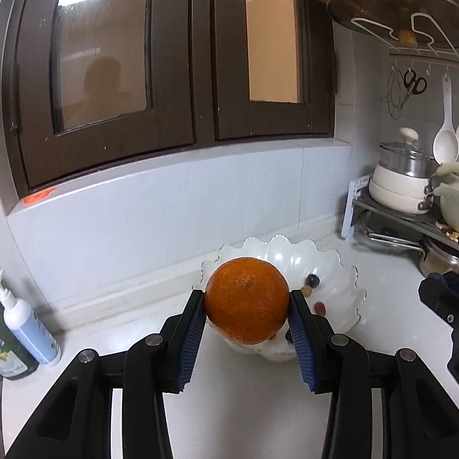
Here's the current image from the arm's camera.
Question: Using clock directions with 12 straight ahead, is the white scalloped bowl located at (301, 259) nearer 3 o'clock or 9 o'clock for someone behind the camera facing the same way? Answer in JSON.
Answer: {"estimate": "3 o'clock"}

Question: Which side edge of the image, right or left, would the white scalloped bowl located at (301, 259) reach first if pushed sideways along the shortest route out? Answer in JSON.
Answer: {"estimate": "right"}

